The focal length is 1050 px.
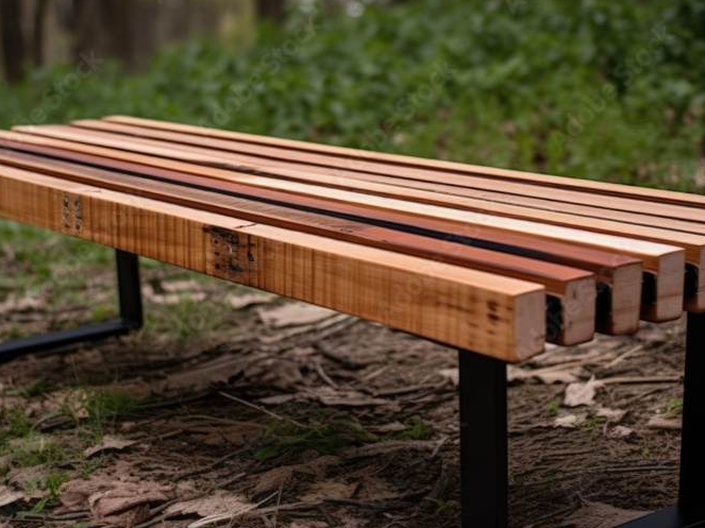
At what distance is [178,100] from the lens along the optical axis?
7472 millimetres

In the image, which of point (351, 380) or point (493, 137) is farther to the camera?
point (493, 137)

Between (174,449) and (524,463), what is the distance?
92cm

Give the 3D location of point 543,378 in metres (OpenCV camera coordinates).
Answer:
(0.58, 0.35, 3.17)

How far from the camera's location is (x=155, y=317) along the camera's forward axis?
4135 millimetres

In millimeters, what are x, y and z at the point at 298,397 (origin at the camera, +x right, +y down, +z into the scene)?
(-165, 407, 3182)

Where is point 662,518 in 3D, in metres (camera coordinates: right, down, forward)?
(0.66, 0.54, 2.23)

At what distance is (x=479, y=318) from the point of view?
1.64m

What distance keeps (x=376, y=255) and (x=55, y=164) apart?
57.6 inches

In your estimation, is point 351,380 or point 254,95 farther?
point 254,95

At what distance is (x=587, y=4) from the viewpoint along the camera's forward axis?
6211 millimetres

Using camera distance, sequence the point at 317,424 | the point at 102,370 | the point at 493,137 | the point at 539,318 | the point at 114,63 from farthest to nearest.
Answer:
the point at 114,63 → the point at 493,137 → the point at 102,370 → the point at 317,424 → the point at 539,318

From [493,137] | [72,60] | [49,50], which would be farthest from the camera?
[49,50]

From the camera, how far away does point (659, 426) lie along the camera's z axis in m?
2.74

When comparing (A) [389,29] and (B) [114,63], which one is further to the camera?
(B) [114,63]

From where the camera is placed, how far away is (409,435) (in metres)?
2.83

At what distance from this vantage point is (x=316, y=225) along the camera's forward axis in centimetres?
207

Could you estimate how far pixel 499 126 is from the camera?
5566mm

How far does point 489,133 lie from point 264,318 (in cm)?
204

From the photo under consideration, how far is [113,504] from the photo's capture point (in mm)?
2427

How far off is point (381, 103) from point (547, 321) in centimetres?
474

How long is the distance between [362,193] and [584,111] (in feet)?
10.5

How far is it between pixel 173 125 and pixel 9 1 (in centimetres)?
1036
